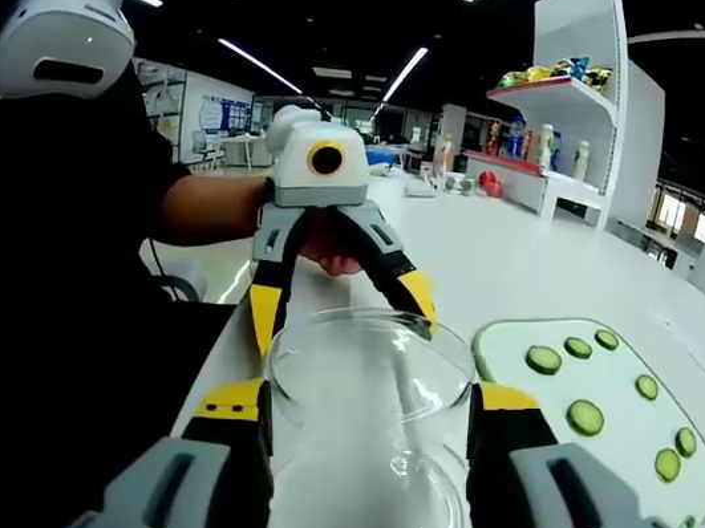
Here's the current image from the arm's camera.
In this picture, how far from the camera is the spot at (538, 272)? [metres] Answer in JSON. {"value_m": 0.365}
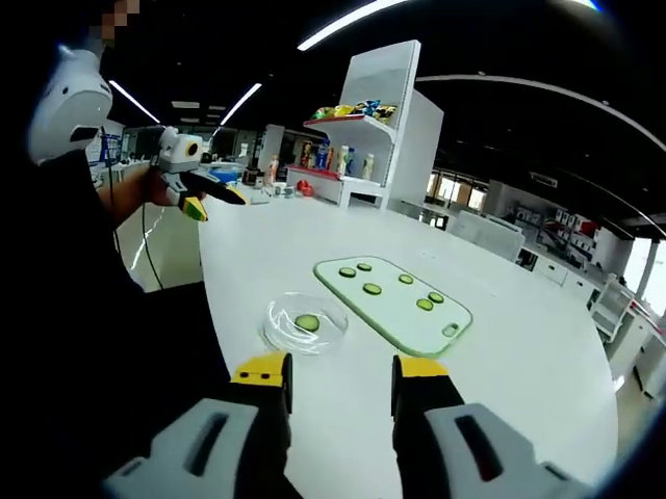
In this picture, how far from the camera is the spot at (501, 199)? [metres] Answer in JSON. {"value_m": 4.804}
